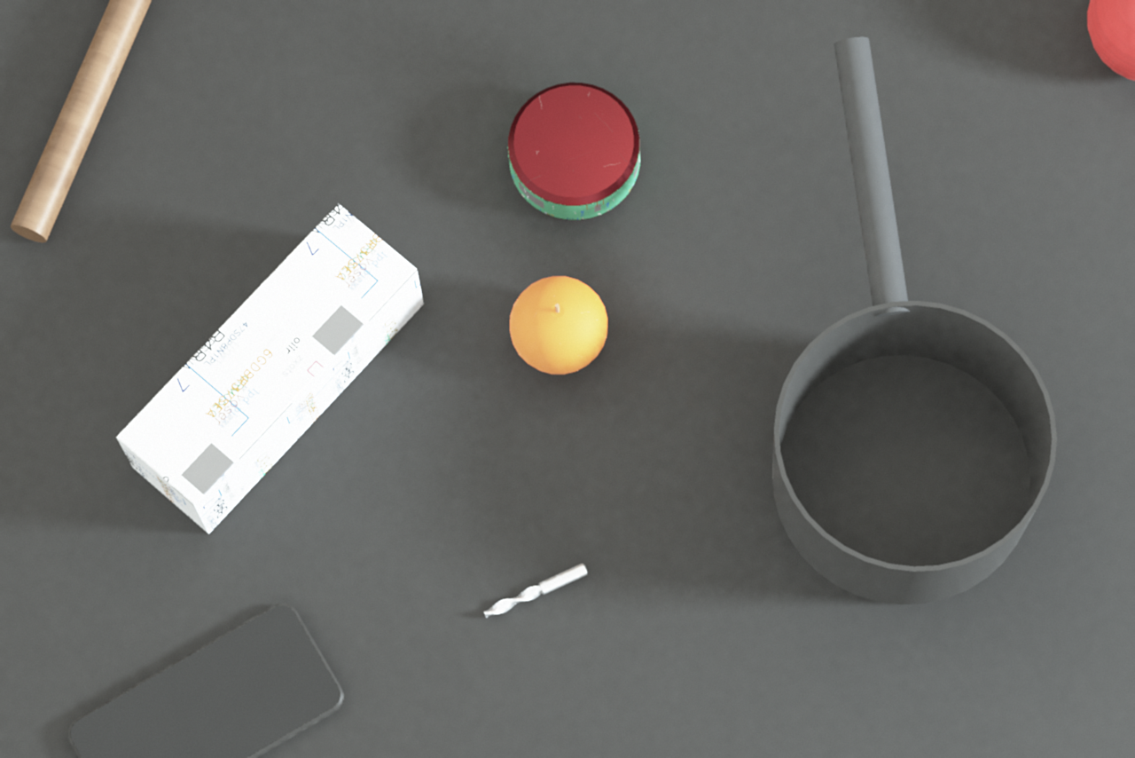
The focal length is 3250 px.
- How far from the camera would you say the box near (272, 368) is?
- Approx. 2.01 m.
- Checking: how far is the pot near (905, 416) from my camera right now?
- Approx. 2.06 m.
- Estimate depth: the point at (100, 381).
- Approx. 2.08 m.
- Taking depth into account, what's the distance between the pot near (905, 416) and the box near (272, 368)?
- Approx. 0.40 m.
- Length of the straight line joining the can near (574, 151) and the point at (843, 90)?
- Approx. 0.19 m.
